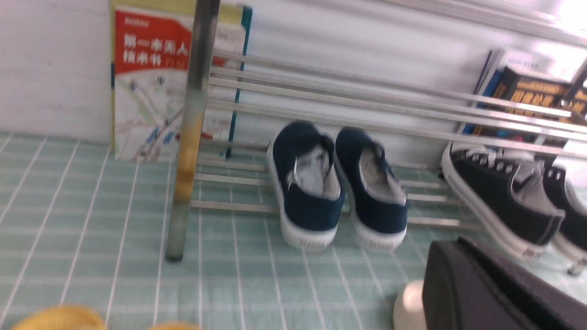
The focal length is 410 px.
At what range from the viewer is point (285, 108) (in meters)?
0.704

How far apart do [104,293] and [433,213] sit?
551 millimetres

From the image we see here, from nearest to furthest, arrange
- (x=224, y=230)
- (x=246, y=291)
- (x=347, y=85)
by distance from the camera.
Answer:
(x=246, y=291) → (x=224, y=230) → (x=347, y=85)

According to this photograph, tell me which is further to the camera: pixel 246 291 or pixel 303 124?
pixel 303 124

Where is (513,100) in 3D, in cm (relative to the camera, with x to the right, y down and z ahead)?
(38.3, -12.2, 73.0)

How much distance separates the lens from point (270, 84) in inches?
23.77

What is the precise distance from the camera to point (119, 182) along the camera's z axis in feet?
2.053

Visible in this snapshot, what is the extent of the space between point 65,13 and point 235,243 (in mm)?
401

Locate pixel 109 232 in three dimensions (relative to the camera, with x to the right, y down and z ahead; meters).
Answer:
(-0.241, 0.081, 0.539)

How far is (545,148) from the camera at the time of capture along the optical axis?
2.207 feet

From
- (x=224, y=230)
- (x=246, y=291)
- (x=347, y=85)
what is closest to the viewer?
(x=246, y=291)

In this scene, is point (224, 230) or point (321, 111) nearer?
point (224, 230)

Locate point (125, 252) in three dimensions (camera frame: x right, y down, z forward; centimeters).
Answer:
(-21.1, 10.3, 51.6)

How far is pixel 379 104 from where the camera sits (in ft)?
1.885

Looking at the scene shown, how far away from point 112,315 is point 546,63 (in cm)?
80.1

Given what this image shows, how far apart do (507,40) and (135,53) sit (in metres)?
0.606

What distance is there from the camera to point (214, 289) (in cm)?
50.0

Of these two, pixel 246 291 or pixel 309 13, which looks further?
pixel 309 13

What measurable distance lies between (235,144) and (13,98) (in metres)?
0.344

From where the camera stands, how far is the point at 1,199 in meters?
0.542

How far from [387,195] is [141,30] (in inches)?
15.65

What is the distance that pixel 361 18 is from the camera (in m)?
0.647

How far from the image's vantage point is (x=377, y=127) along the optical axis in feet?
2.425
